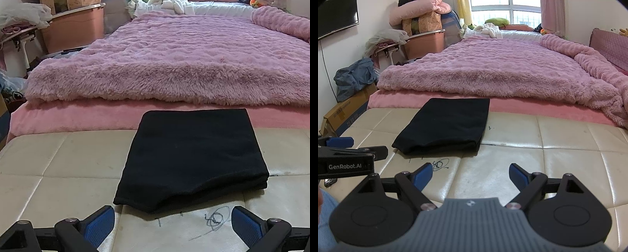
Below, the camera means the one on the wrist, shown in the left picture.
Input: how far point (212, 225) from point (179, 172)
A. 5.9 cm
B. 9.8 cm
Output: B. 9.8 cm
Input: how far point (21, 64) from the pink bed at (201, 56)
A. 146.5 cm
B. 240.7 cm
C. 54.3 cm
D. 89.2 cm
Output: A. 146.5 cm
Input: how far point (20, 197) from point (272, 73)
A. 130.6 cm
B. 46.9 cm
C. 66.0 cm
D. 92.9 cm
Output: C. 66.0 cm
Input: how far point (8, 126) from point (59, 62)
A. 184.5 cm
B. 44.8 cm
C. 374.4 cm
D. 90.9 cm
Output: D. 90.9 cm
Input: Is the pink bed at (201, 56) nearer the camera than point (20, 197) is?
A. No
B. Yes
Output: A. No
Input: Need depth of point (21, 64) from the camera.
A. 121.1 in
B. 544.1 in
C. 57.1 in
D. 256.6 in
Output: C. 57.1 in
